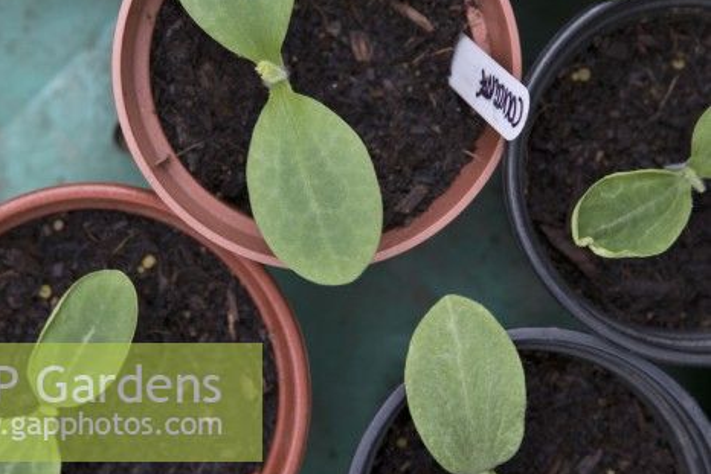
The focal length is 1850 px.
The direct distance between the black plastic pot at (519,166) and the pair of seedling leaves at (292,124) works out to seven centimetres.
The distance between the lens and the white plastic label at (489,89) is forty-two centimetres.
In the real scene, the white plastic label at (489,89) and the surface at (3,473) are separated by fourteen centimetres, point to point.
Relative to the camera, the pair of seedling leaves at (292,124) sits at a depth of forty-one centimetres.
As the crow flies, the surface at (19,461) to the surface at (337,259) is nine centimetres.
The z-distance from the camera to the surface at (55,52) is forty-eight centimetres.
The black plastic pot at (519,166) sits forty-four centimetres from the camera.
